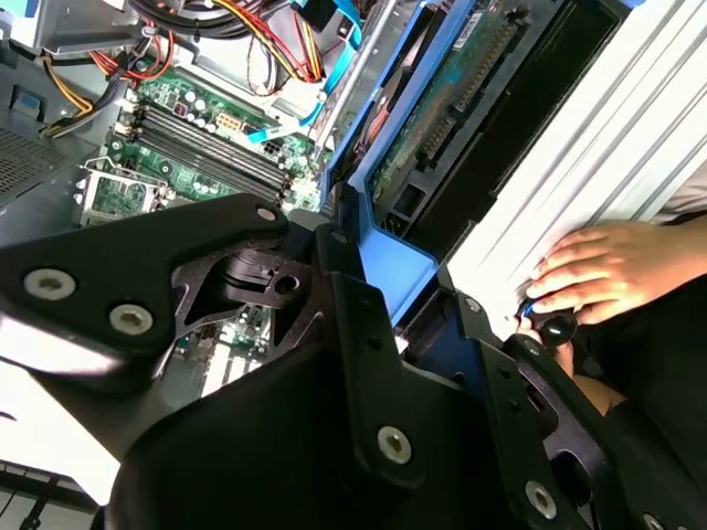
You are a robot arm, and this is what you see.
The z-distance from the camera to the blue rail seen at <400, 272> is 13.4 cm.
The z-distance from the camera to the spot at <502, 448> is 7.4 cm.
The z-distance from the camera to the spot at <452, 126> is 12.5 cm.
